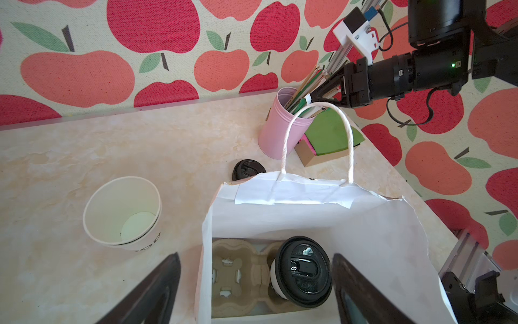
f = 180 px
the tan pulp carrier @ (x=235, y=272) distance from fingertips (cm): 27.2
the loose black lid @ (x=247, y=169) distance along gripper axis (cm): 33.4
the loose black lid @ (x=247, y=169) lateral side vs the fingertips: left
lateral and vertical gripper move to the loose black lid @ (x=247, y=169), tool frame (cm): left: 1.9, down: 14.1
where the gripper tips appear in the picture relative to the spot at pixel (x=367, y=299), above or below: above
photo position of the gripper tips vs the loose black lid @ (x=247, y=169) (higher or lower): lower
